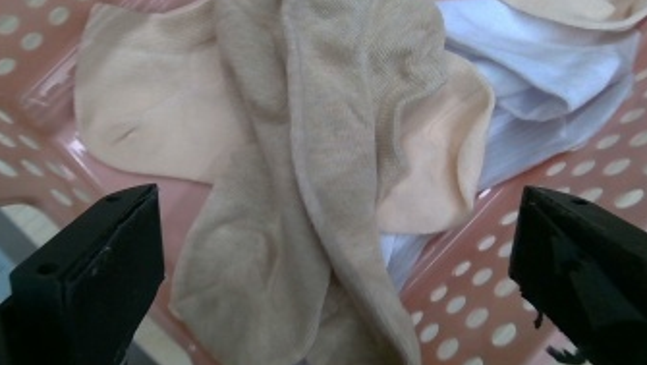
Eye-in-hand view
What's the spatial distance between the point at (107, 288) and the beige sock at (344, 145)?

About 9.9 cm apart.

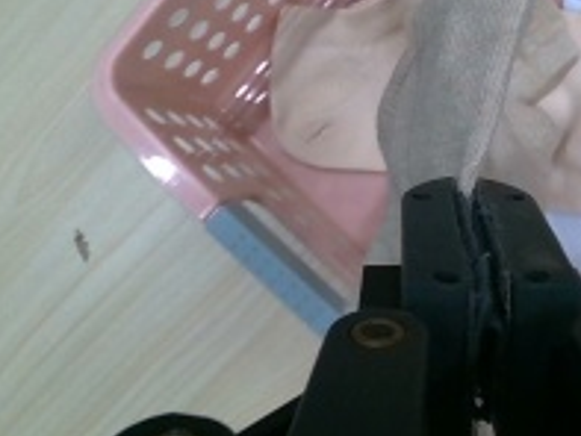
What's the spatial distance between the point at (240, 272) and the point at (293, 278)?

About 9.9 cm apart.

